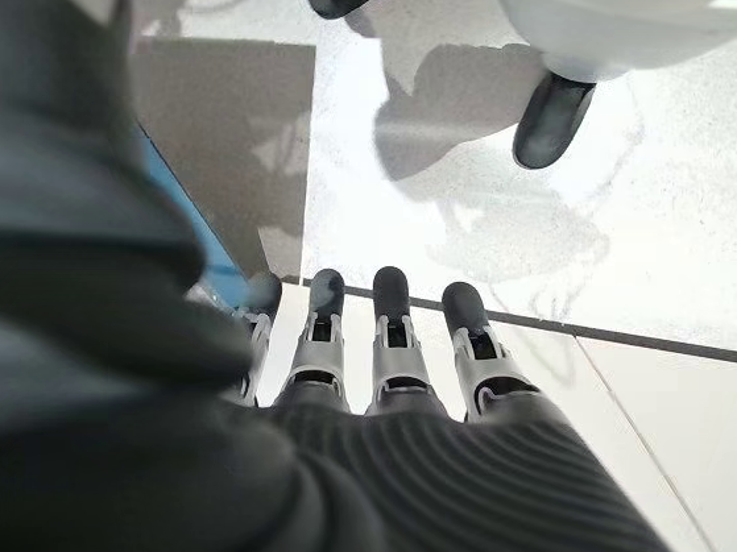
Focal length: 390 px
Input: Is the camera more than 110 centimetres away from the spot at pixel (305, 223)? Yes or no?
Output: No
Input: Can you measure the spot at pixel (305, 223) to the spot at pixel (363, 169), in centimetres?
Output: 12.8 centimetres
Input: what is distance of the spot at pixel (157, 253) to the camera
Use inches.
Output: 2.6 inches
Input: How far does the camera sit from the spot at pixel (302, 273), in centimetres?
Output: 67.6 centimetres
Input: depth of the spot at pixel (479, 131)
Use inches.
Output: 21.8 inches
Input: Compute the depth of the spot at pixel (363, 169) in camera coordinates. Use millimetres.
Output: 600 millimetres
